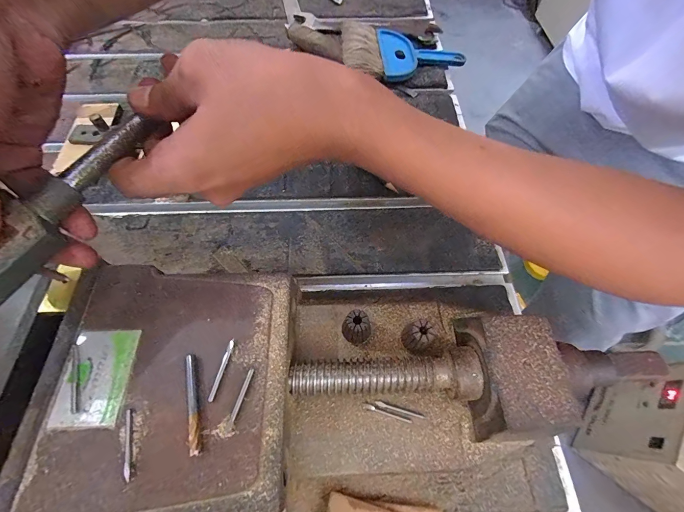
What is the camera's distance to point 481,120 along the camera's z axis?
95.05 inches

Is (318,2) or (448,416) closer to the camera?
(448,416)

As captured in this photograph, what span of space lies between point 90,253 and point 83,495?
4.72 inches

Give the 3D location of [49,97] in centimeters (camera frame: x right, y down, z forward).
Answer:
(-14.7, -8.0, 15.2)

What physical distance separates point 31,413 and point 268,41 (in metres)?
0.568

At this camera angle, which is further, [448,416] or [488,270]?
[488,270]

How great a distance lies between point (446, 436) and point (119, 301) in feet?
0.728

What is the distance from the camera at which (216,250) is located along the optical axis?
1.058 feet

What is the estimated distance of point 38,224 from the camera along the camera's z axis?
0.141 meters

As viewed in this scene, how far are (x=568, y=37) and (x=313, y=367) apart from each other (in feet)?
1.857

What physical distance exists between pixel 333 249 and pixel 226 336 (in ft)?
0.543

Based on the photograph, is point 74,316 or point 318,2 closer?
point 74,316

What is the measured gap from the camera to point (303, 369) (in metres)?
0.186

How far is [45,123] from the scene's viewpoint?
0.524ft

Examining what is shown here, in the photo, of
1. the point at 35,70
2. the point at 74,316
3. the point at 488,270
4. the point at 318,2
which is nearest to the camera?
the point at 35,70

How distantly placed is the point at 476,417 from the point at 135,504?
0.187 metres

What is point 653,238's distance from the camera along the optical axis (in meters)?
0.167

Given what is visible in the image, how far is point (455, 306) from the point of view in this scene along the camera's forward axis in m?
0.231

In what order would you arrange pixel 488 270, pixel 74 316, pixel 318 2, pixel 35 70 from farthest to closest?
pixel 318 2 > pixel 488 270 > pixel 74 316 > pixel 35 70

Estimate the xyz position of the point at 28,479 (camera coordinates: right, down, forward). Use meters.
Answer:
(-0.153, 0.109, 0.147)

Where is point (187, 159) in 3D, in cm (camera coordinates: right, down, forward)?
(-7.2, -4.5, 14.2)

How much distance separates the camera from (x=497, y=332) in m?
0.182

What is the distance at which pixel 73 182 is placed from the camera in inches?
6.04
